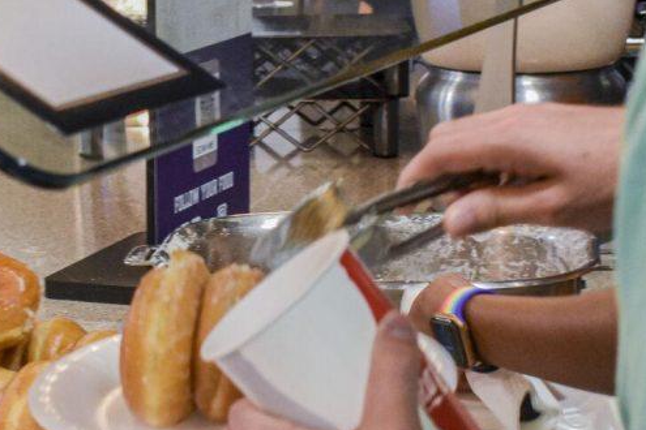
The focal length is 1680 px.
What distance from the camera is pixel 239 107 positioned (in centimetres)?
92

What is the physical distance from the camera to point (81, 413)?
1001mm

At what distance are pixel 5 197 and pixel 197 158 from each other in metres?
0.49

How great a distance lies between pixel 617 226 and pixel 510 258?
3.47ft

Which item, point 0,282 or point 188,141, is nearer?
point 188,141

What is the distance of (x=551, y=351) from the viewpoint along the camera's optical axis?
1.27 metres

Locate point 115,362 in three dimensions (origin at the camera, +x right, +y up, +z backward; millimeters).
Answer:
(-136, -97, -1094)

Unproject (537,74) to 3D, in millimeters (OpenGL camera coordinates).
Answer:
(292, 191, -2333)

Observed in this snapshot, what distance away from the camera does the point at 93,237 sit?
7.27ft

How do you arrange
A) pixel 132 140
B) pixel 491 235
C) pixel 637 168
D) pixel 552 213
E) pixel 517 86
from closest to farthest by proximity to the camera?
pixel 637 168
pixel 132 140
pixel 552 213
pixel 491 235
pixel 517 86

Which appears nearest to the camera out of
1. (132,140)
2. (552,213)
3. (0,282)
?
(132,140)

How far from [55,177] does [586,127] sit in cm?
58

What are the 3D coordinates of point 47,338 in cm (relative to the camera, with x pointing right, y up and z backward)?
(-23, -10, -141)

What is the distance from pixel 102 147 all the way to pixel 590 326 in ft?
1.91

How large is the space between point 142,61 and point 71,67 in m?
0.07

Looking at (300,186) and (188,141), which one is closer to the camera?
(188,141)

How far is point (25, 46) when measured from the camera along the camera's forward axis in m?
0.77

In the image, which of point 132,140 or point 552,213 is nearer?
point 132,140

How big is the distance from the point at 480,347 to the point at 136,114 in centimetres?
61

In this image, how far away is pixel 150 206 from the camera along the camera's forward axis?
2.04 m

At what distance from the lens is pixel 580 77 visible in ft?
7.70

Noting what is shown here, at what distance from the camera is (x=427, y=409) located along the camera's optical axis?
2.68ft

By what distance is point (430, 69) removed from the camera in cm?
247
